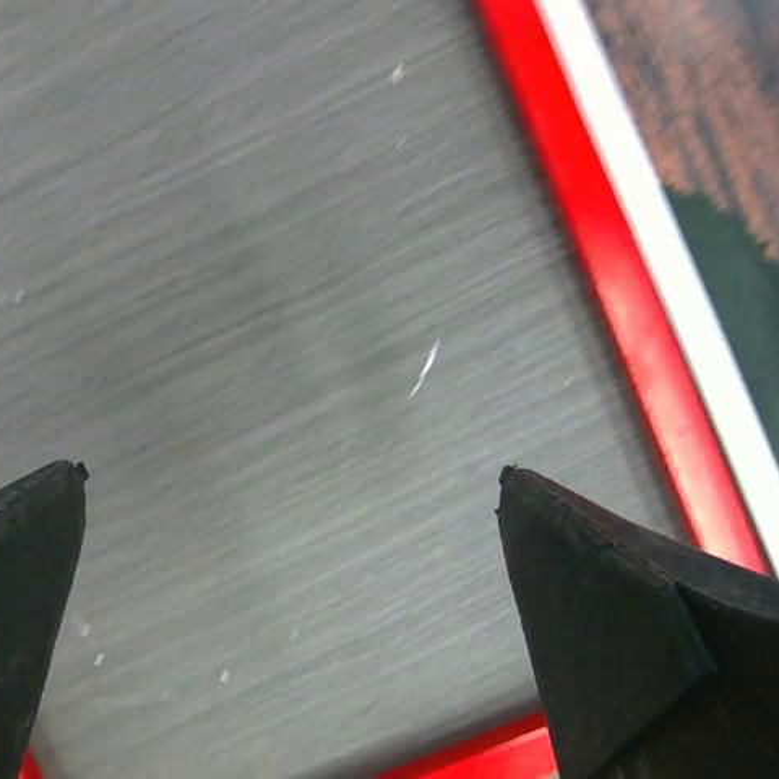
Input: How far must the jaws travel forward to reach the level of the white strip at (658, 218)? I need it in m.
Output: about 0.157 metres
Input: Lateral shift needed to align the end effector with the white strip at (658, 218)? I need it in m.
Output: right: 0.149 metres
